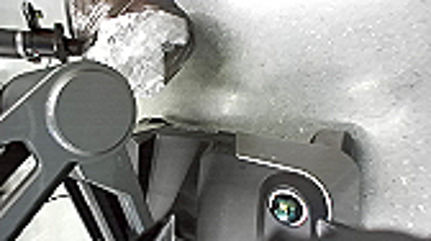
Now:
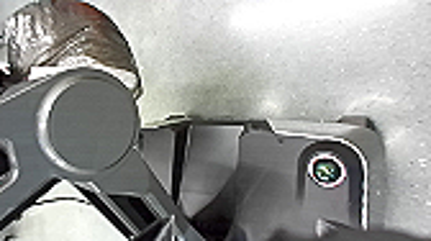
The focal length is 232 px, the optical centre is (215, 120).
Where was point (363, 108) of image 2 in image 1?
[344, 118]
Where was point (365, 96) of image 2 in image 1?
[347, 104]
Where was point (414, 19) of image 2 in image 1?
[404, 18]
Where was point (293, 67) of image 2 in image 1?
[272, 69]
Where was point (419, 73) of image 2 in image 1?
[406, 82]
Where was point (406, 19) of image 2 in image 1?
[396, 18]
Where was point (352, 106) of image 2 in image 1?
[333, 115]
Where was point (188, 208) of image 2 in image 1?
hidden
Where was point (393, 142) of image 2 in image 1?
[375, 157]
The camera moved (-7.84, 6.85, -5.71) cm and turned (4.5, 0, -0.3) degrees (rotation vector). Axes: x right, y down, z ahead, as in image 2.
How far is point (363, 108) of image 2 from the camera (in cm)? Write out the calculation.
Same point in image 1: (344, 118)
Lens distortion: small
Without the rotation = (344, 118) rotated by (-4.5, 0, 0.3) degrees = (344, 137)
Shift in y = 137 - 108 = 29 px
Pixels from centre = 137 - 120 = 17 px
Depth = (focal length × move down - pixels from centre × move ahead) / shift = (232 × 6.85 - 17 × (-5.71)) / 29 = (1589.2 - (-97.07)) / 29 = 1686.27 / 29 = 58.1 cm
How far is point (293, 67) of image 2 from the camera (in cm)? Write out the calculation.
Same point in image 1: (272, 69)
Lens distortion: small
Without the rotation = (272, 69) rotated by (-4.5, 0, 0.3) degrees = (271, 88)
Shift in x = 271 - 293 = -22 px
Pixels from centre = 271 - 215 = 56 px
Depth = (focal length × move right - pixels from centre × move ahead) / shift = (232 × (-7.84) - 56 × (-5.71)) / (-22) = (-1818.88 - (-319.76)) / (-22) = -1499.12 / (-22) = 68.1 cm
